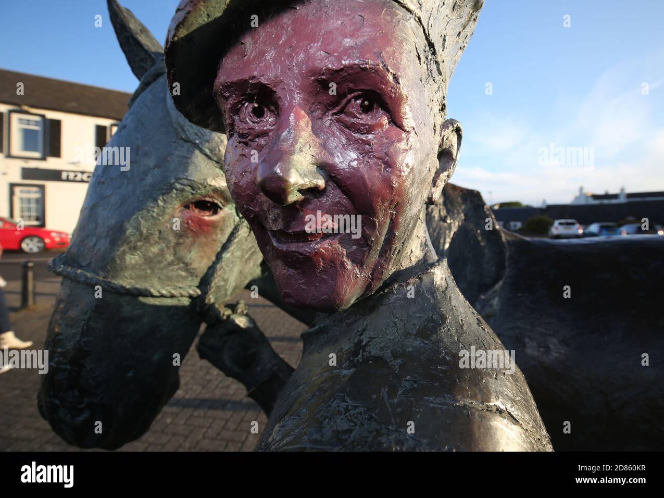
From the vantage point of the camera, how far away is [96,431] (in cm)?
184

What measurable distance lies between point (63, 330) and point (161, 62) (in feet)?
4.63

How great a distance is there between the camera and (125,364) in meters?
1.81

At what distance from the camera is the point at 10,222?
1650 centimetres

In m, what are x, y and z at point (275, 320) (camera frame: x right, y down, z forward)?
(-1.15, 1.46, 8.19)

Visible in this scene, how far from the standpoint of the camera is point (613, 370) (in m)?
1.98

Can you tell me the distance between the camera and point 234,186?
3.84 feet

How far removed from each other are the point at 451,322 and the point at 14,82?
2850cm

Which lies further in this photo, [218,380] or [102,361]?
[218,380]

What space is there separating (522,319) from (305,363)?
1.45 metres

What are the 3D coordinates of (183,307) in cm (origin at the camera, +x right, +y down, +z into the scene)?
(-73, 29, 199)

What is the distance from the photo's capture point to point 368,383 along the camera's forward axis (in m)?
1.02

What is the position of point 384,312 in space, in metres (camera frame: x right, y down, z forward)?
(0.16, 0.19, 1.22)

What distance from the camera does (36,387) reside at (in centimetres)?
490

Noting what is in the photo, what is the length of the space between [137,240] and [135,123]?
25.4 inches

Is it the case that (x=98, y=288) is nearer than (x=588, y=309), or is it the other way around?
(x=98, y=288)

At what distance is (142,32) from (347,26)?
1.96m

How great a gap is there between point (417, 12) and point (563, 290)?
180 cm

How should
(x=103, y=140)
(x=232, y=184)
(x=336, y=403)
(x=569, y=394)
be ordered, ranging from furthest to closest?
(x=103, y=140) > (x=569, y=394) > (x=232, y=184) > (x=336, y=403)

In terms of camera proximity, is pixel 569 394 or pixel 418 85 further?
pixel 569 394

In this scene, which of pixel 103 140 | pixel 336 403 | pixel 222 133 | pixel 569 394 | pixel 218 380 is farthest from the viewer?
pixel 103 140

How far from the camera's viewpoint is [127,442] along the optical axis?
6.48 ft

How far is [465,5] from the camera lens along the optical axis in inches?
50.7
